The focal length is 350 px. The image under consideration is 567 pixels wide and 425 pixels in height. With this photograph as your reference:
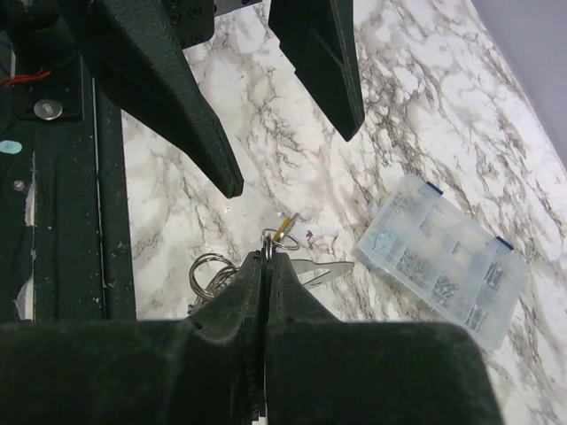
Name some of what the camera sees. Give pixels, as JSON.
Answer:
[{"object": "keyring", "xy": [208, 270]}]

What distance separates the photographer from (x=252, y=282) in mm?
103

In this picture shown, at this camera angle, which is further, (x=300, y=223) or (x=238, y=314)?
(x=300, y=223)

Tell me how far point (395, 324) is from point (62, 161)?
459 mm

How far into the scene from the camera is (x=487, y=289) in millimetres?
424

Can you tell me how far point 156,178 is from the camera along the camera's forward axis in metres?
0.416

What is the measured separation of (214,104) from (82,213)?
0.219 metres

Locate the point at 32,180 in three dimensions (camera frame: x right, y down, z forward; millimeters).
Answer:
(-280, -39, 378)

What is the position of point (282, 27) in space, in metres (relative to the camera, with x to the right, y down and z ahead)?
(-0.002, -0.089, 0.162)

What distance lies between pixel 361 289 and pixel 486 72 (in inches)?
20.25

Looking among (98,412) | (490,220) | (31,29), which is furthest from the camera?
(490,220)

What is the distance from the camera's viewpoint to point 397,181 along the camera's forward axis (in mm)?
500

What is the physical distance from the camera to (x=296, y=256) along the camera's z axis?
0.421 m

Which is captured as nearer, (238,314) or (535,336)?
(238,314)

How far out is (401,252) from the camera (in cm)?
42.4

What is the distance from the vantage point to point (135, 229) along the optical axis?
38.9 centimetres

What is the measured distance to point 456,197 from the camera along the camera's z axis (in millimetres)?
517

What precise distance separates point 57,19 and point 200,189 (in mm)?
246
